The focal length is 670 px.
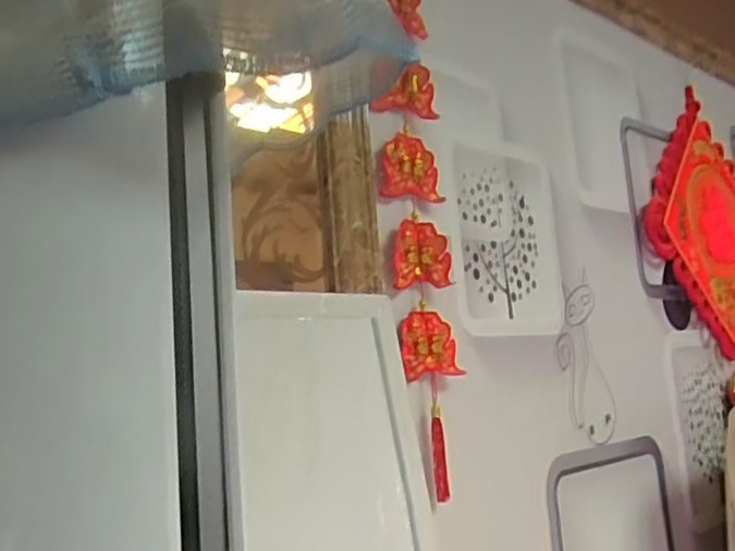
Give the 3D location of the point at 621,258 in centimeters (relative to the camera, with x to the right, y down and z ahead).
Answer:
(55.3, -3.7, 146.1)

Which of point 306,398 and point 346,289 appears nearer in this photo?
point 306,398

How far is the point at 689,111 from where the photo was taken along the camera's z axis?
1.633 metres

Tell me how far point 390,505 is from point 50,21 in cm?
78.0

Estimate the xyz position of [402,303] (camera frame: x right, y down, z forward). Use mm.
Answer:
(53, 42, 1017)

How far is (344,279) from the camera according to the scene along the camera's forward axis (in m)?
0.975

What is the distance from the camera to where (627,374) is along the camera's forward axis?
4.687ft

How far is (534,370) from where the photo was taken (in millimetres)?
1212

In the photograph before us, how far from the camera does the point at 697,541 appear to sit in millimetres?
1463

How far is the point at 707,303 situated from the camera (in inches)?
64.02

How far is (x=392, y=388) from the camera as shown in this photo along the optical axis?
3.215ft

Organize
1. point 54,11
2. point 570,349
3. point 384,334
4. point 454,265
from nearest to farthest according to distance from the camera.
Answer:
point 54,11, point 384,334, point 454,265, point 570,349

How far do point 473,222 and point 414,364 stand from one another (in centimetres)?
30.0

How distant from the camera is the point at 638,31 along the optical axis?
1.445m

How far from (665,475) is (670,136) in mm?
787

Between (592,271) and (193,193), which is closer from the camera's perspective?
(193,193)

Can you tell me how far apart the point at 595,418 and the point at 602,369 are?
11.0 cm

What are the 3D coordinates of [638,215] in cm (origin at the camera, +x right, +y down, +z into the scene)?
(60.6, -13.5, 149.8)

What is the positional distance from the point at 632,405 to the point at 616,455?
12.2 centimetres

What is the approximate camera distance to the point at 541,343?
124.4cm

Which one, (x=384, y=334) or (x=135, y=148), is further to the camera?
(x=384, y=334)

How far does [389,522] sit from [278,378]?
9.95 inches

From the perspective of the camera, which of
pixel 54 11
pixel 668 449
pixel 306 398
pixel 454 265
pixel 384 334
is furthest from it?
pixel 668 449
